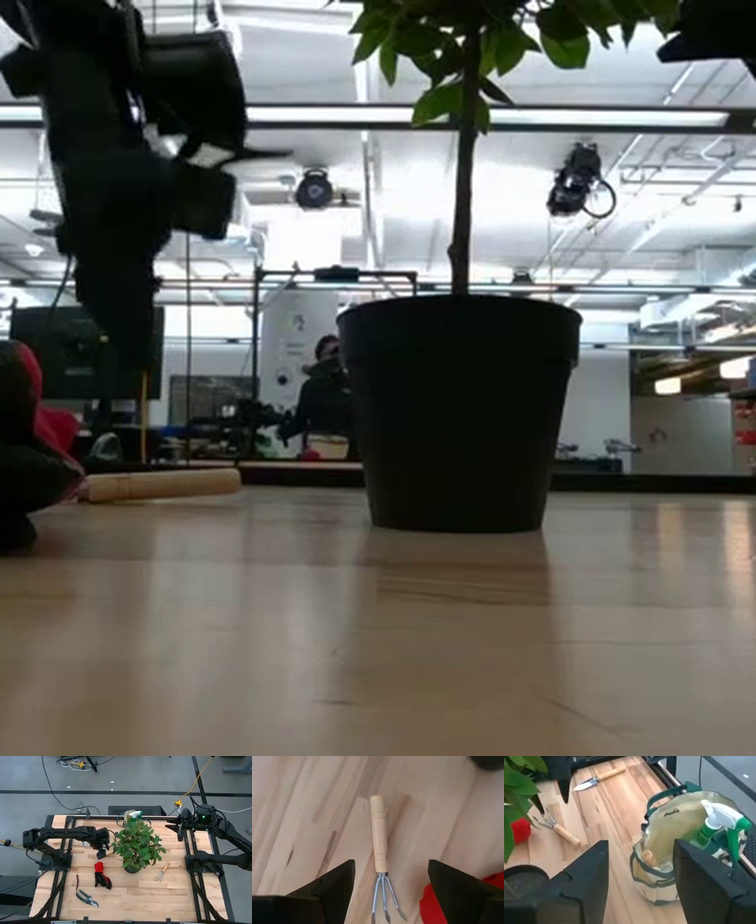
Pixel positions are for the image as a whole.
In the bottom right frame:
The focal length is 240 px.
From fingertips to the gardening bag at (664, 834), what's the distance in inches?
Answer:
About 13.3 in.
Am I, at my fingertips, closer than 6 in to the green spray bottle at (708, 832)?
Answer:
Nope.
